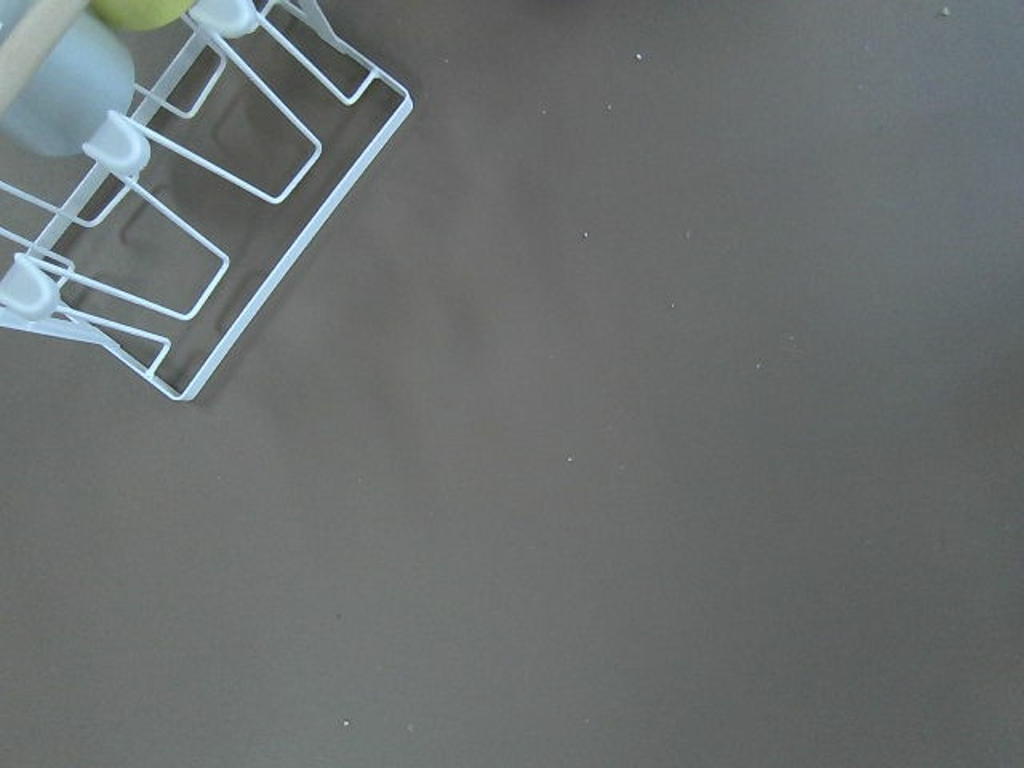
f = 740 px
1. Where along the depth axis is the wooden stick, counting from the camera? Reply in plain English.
The distance from the camera to the wooden stick comes out to 0.278 meters.
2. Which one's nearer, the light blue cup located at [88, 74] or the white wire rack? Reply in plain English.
The nearer to the camera, of the light blue cup located at [88, 74] and the white wire rack, is the white wire rack.
